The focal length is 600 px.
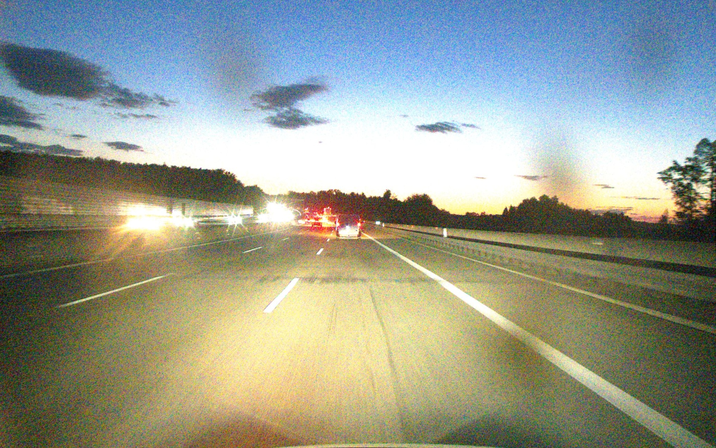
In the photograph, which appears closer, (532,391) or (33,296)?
(532,391)

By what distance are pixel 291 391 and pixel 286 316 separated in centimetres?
428

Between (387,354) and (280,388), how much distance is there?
187 centimetres

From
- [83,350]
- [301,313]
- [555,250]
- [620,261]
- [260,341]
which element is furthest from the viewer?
[555,250]

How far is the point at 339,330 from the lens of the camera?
879 centimetres

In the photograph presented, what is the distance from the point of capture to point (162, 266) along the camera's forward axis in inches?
765

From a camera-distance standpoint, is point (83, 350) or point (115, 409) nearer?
point (115, 409)

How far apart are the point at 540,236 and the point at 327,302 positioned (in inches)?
510

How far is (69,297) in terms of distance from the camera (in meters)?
11.6

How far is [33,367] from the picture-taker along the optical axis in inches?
244

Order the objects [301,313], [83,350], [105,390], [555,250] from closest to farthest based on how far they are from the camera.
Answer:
[105,390] < [83,350] < [301,313] < [555,250]

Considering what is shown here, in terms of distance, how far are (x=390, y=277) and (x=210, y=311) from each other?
25.1 ft

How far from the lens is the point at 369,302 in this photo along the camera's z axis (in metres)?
11.7

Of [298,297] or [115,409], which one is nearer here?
[115,409]

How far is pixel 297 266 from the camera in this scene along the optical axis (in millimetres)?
20509

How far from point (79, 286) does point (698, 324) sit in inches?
484

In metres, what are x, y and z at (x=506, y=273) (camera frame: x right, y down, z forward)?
(4.55, 1.60, 19.11)

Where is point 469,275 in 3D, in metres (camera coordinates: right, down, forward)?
(3.21, 1.59, 18.30)

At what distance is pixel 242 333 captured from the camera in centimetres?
826

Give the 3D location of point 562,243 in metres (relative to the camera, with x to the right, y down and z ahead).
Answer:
(6.64, 0.72, 20.16)

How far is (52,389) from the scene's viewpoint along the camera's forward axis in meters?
5.36

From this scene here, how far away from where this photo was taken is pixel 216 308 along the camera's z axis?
10611mm

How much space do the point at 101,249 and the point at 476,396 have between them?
851 inches
